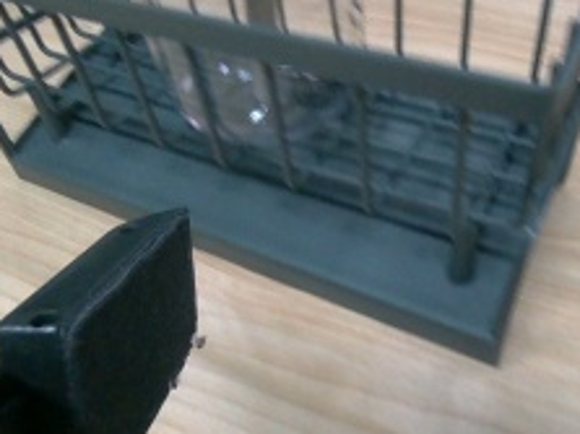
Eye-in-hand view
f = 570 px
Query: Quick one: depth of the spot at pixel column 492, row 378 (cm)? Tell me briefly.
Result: 17.4 centimetres, roughly.
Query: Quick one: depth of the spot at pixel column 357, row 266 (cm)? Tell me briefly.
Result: 19.5 centimetres, roughly.
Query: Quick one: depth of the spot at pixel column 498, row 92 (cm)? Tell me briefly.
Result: 11.2 centimetres, roughly.
